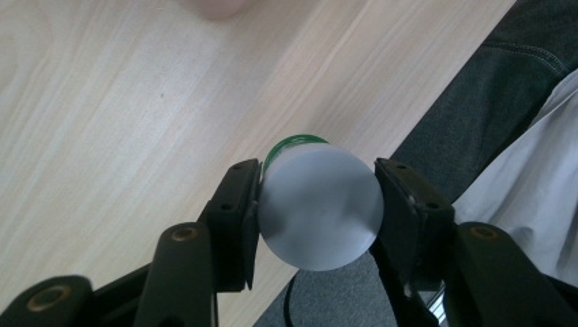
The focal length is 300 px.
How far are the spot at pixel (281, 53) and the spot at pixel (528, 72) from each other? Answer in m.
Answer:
0.264 m
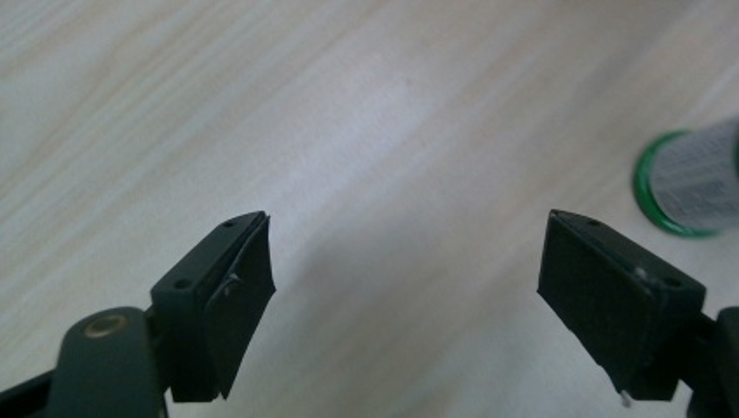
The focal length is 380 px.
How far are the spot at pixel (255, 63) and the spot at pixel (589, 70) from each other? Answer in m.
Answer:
0.126 m
